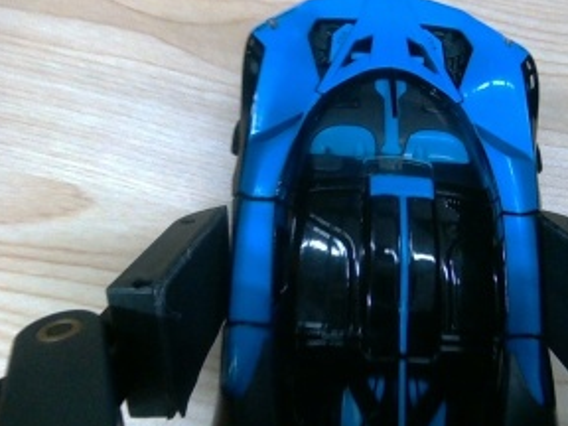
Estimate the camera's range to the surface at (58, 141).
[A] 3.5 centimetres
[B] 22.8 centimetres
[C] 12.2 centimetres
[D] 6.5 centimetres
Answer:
[C] 12.2 centimetres
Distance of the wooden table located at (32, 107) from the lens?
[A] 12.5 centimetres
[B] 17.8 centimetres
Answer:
[A] 12.5 centimetres
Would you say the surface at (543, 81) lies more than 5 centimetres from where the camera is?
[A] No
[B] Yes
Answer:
[B] Yes
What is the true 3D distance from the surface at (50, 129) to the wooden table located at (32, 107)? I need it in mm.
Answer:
9 millimetres.
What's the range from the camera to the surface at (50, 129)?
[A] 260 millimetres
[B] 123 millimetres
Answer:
[B] 123 millimetres
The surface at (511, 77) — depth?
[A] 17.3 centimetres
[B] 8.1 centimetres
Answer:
[B] 8.1 centimetres
